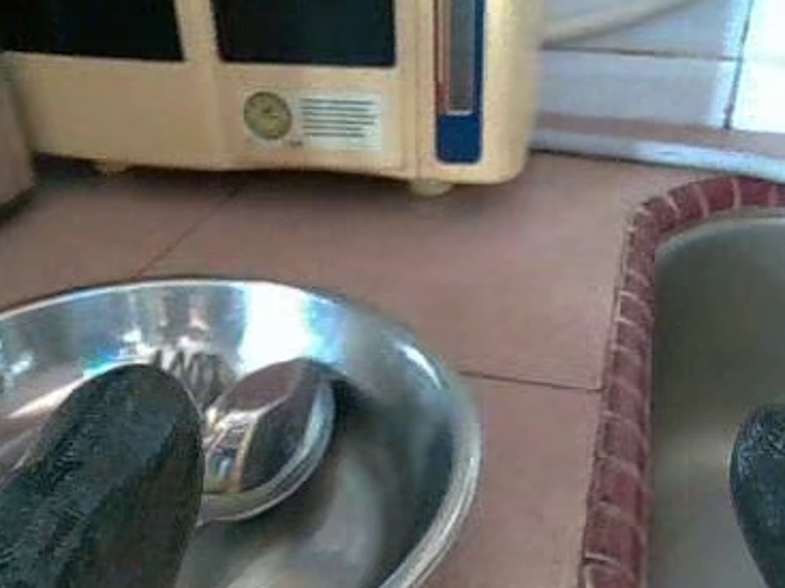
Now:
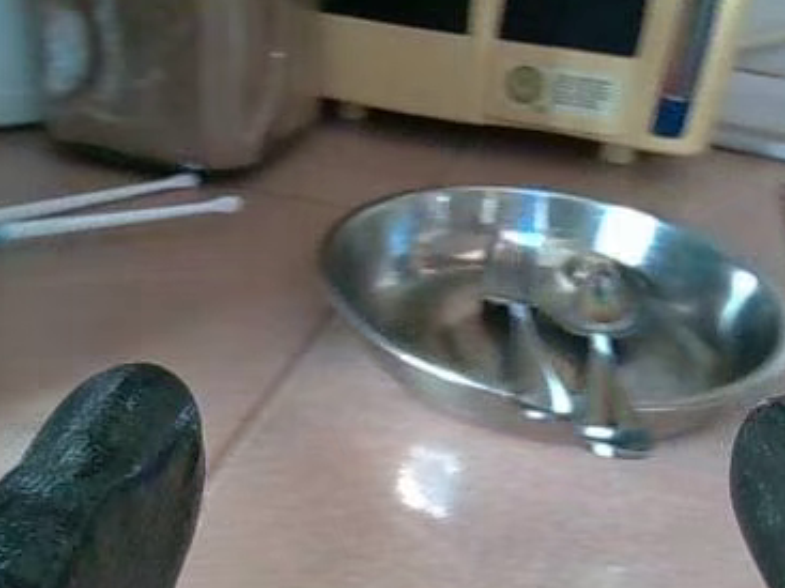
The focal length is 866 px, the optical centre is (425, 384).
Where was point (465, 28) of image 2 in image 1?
[180, 53]
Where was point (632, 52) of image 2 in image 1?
[389, 60]
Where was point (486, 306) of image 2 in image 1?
hidden
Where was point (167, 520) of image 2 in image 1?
on the gripper
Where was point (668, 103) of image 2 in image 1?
[450, 120]
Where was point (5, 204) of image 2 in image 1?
out of view
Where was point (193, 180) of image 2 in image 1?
out of view
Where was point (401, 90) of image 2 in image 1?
[127, 139]
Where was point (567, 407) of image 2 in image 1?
out of view
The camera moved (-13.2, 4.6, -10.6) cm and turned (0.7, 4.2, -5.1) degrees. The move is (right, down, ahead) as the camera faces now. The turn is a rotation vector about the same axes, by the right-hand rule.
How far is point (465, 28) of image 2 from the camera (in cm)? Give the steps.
Match in image 1: (180, 53)
Lens distortion: small
With the camera's turn undone = (180, 53) rotated by (-0.7, -4.2, 5.1) degrees = (142, 34)
Shift in x = 142 - 465 = -323 px
Pixels from centre = 142 - 425 = -283 px
Depth = (focal length * move right - pixels from centre * move ahead) / shift = (866 * (-13.2) - (-283) * (-10.6)) / (-323) = (-11431.2 - 2999.8) / (-323) = -14431 / (-323) = 44.7 cm
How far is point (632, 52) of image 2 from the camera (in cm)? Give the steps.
Match in image 1: (389, 60)
Lens distortion: small
With the camera's turn undone = (389, 60) rotated by (-0.7, -4.2, 5.1) degrees = (354, 66)
Shift in x = 354 - 632 = -278 px
Pixels from centre = 354 - 425 = -71 px
Depth = (focal length * move right - pixels from centre * move ahead) / shift = (866 * (-13.2) - (-71) * (-10.6)) / (-278) = (-11431.2 - 752.6) / (-278) = -12183.8 / (-278) = 43.8 cm
